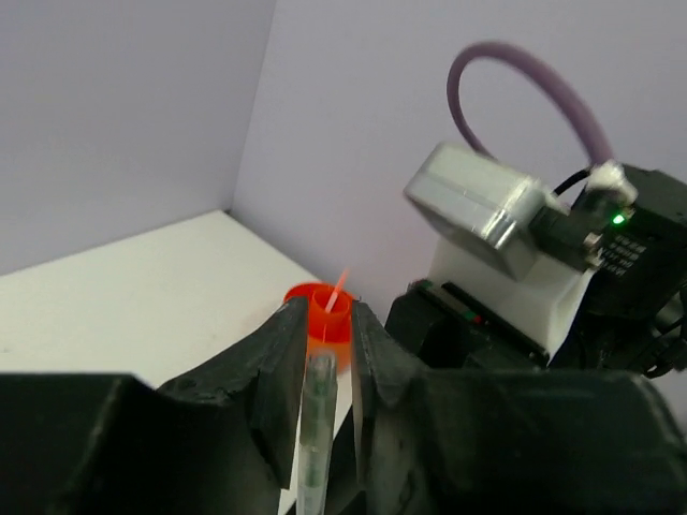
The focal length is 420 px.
Query: From this vantage point, how far off is the spot at column 188, row 357?
1) 64.9 cm 2) 29.6 cm
Result: 1
Query: Distance, the spot at column 435, row 326 to the spot at column 188, row 357?
1) 17.2 cm 2) 57.5 cm 3) 31.4 cm 4) 105.3 cm
Result: 2
Query: What distance is the spot at column 511, row 174 from the camera at?
1) 3.1 cm 2) 12.9 cm 3) 26.3 cm 4) 6.3 cm
Result: 2
Query: Between the spot at column 378, row 20 and the spot at column 511, row 174, what's the distance?
1) 110.9 cm 2) 71.1 cm
Result: 2
Query: Who is nearer to the camera, the spot at column 516, row 491 or the spot at column 397, row 88?
1) the spot at column 397, row 88 2) the spot at column 516, row 491
Result: 2
Query: please estimate depth for the spot at column 378, row 20
1) 23.5 cm 2) 34.2 cm 3) 49.7 cm 4) 72.3 cm
Result: 4
Query: What is the distance between the camera and the spot at column 435, row 326?
1) 27.0 cm 2) 15.8 cm
Result: 2
Query: Find the distance between the spot at column 542, row 209 and the camera.
1) 5.9 cm 2) 12.4 cm 3) 2.8 cm
Result: 2
